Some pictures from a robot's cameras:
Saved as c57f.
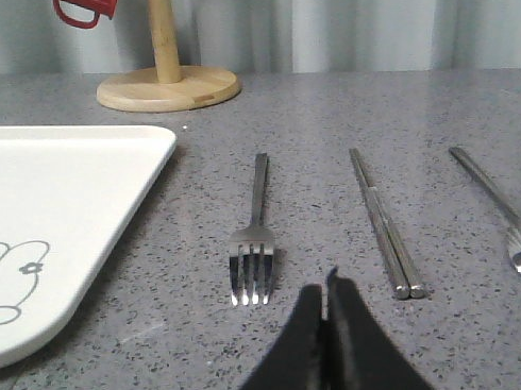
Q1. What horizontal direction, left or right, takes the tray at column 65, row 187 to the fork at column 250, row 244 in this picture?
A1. Right.

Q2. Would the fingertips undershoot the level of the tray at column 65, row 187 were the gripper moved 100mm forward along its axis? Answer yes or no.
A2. Yes.

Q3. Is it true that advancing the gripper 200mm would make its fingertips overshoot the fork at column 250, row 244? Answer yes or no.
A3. Yes.

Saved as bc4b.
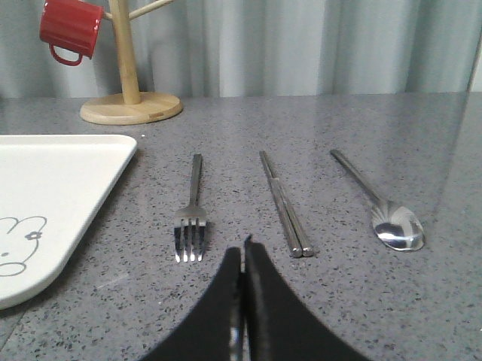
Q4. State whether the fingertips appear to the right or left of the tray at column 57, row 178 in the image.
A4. Right.

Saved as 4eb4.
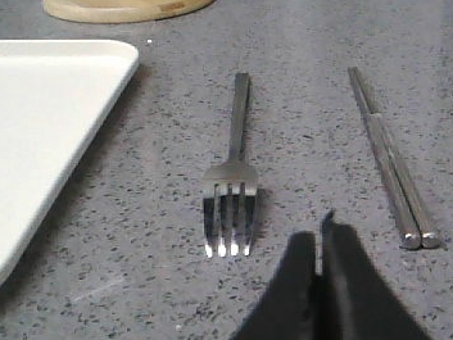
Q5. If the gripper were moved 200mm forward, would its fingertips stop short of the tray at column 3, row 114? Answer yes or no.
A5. Yes.

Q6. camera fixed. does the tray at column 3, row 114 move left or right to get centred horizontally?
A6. Right.

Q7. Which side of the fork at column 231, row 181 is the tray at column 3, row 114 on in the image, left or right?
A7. Left.

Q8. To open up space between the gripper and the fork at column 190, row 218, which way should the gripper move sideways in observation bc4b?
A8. Right.

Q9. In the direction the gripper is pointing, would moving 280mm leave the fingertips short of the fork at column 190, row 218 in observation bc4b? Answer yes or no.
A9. No.

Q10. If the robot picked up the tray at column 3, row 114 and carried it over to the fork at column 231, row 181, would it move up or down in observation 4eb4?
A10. Down.

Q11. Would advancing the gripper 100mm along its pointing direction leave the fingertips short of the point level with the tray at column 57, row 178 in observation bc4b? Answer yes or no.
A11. Yes.

